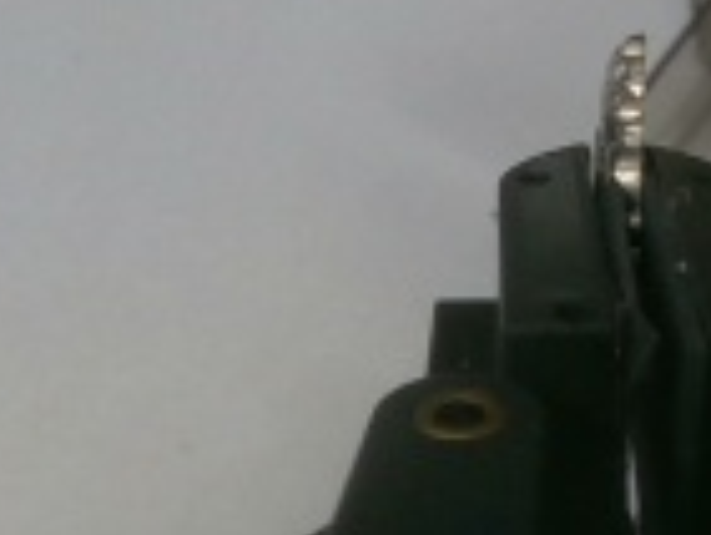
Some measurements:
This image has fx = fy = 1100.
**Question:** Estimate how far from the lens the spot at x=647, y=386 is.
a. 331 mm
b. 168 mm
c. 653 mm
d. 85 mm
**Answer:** d. 85 mm

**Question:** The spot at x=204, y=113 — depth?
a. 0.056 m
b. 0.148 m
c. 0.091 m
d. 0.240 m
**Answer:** d. 0.240 m

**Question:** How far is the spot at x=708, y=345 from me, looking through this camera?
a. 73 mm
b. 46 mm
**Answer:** a. 73 mm

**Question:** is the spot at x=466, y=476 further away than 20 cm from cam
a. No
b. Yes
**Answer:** a. No

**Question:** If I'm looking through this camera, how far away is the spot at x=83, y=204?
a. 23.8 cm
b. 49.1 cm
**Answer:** a. 23.8 cm

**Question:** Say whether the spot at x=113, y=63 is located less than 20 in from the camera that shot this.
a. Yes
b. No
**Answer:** a. Yes

